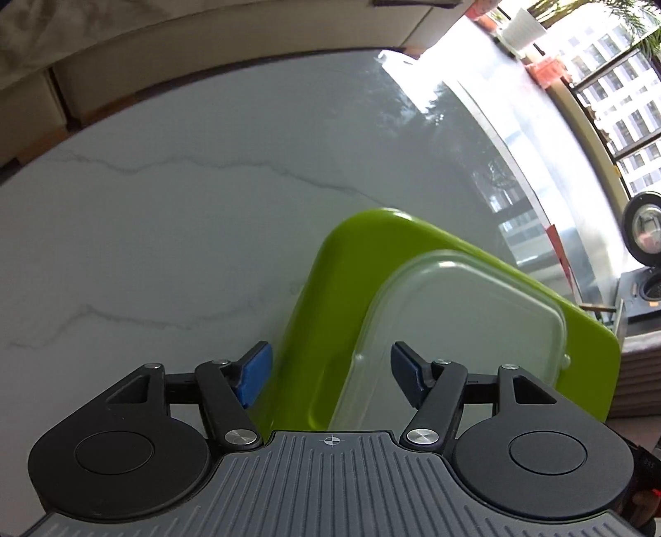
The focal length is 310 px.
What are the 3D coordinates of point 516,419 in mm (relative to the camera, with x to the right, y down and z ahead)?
(46, 37, 60)

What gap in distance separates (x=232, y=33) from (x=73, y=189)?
1.914 ft

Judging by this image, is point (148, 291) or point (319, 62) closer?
point (148, 291)

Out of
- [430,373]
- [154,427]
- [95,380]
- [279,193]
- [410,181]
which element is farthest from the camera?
[410,181]

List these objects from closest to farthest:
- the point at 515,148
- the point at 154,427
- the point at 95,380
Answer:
1. the point at 154,427
2. the point at 95,380
3. the point at 515,148

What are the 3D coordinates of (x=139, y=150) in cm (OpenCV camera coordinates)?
(-11.9, -7.5, 15.5)

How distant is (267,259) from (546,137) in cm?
187.1

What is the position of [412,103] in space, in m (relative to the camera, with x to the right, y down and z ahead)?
(0.076, -0.155, 0.248)

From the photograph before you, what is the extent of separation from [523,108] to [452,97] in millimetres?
1539

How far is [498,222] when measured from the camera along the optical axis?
249mm

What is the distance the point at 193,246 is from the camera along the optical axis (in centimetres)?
15.6

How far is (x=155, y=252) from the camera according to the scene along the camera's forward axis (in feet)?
0.485

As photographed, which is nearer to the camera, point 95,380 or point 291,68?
point 95,380

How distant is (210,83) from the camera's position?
0.182m

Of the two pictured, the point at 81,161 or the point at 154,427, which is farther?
the point at 81,161

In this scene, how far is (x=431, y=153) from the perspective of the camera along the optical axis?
0.777 feet

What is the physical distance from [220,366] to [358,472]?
0.058 m

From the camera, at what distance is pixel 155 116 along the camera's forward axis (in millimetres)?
163

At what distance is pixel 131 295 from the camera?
0.453 feet

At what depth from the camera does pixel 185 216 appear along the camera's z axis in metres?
0.158

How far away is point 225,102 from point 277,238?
108 mm

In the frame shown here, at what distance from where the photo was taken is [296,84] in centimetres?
20.7

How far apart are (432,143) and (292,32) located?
1.969 feet
